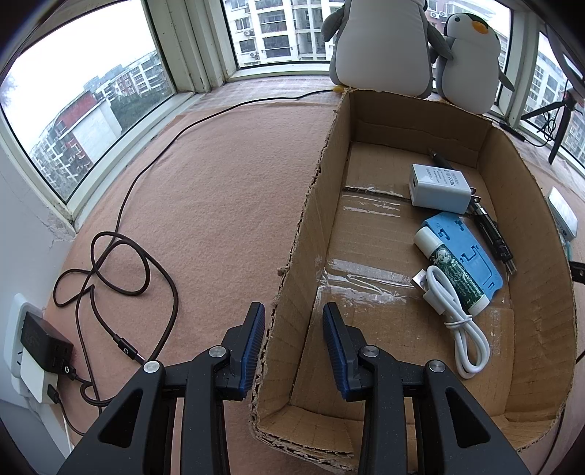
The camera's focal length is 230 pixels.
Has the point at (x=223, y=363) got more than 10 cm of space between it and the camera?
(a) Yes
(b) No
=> (b) No
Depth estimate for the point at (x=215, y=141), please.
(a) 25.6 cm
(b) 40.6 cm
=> (a) 25.6 cm
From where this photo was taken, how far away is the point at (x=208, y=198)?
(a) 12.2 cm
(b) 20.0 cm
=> (b) 20.0 cm
